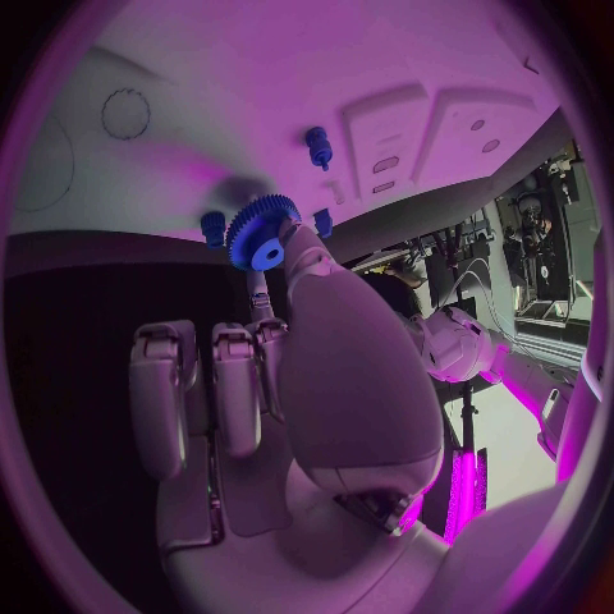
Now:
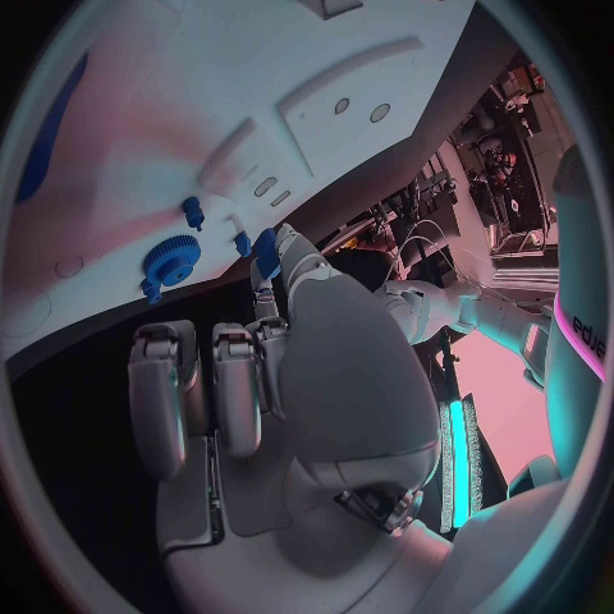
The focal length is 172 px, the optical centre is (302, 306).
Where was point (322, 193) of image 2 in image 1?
[402, 204]
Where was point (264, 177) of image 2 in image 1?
[391, 154]
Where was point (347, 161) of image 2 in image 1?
[441, 179]
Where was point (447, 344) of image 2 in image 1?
[469, 394]
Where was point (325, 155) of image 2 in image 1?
[436, 164]
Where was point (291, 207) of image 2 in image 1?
[375, 205]
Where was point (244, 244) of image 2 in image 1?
[326, 224]
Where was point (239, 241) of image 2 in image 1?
[321, 218]
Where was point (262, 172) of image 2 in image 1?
[394, 148]
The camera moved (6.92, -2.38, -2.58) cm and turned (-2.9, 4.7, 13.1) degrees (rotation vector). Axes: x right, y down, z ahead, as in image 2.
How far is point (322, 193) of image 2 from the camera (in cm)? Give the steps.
Match in image 1: (402, 204)
Lens distortion: too large to triangulate
Estimated depth ≈ 25.1 cm
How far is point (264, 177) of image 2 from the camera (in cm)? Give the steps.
Match in image 1: (391, 154)
Lens distortion: too large to triangulate
Estimated depth ≈ 12.8 cm
